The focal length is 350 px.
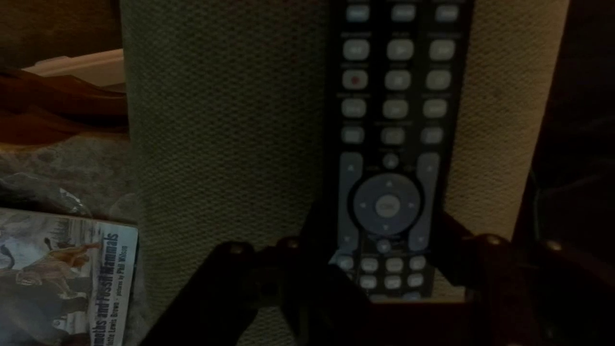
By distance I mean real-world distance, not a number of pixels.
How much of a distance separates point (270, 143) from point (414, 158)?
0.208 feet

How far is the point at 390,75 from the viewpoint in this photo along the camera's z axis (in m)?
0.13

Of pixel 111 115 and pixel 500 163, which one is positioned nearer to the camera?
pixel 500 163

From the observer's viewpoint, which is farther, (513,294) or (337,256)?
(337,256)

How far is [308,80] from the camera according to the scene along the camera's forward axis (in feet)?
0.49

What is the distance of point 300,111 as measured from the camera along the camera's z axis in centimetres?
15.4

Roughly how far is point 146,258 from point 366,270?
135 mm

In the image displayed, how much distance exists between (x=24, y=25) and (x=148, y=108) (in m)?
0.81

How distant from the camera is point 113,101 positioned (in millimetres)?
417

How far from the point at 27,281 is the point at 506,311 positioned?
357 mm

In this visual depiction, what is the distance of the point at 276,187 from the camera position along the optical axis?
165 millimetres

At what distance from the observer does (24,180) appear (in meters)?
0.28

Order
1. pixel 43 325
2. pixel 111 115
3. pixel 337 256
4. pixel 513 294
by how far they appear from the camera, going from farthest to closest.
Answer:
1. pixel 111 115
2. pixel 43 325
3. pixel 337 256
4. pixel 513 294

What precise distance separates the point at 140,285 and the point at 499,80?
1.066 feet

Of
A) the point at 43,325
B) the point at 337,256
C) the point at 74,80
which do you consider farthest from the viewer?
the point at 74,80

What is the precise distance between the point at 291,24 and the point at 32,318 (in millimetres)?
337

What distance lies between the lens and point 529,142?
19.1cm

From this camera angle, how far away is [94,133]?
28.9cm

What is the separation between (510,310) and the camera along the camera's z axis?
82 millimetres

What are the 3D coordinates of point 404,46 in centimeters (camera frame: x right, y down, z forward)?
(3.4, -4.5, 12.4)

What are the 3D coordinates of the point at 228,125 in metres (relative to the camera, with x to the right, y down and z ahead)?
(-0.037, -0.023, 0.160)

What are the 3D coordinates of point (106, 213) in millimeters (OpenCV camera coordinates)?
(-172, 33, 299)

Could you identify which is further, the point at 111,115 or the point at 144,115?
the point at 111,115
